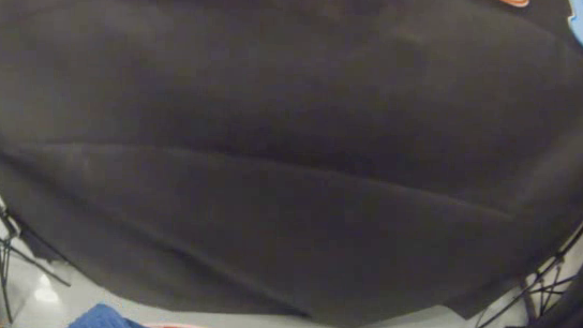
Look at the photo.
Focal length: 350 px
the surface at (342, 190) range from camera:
571 mm
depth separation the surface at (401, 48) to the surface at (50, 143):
88 mm
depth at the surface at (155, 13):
392 mm
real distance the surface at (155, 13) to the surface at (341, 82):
263 mm
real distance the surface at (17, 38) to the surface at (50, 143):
237 mm
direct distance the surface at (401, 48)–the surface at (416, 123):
123 mm
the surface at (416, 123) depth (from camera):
487 mm
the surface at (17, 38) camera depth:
389 mm
